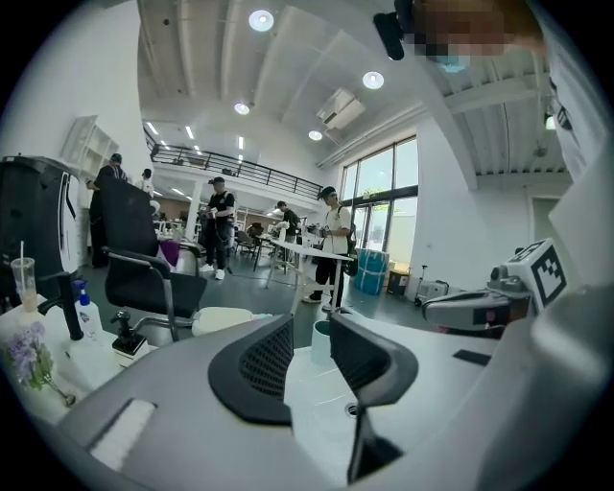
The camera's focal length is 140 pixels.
[INFO] pixel (402, 145) range from camera (metres): 3.45
[INFO] depth reading for pixel (245, 133) (metres): 4.85
[INFO] pixel (320, 205) camera depth (metres): 6.38
[INFO] pixel (309, 194) to pixel (245, 133) straight line (metres): 3.83
[INFO] depth gap pixel (309, 194) vs pixel (307, 119) (metres): 1.79
[INFO] closer one (pixel (436, 189), pixel (292, 131)): pixel (436, 189)
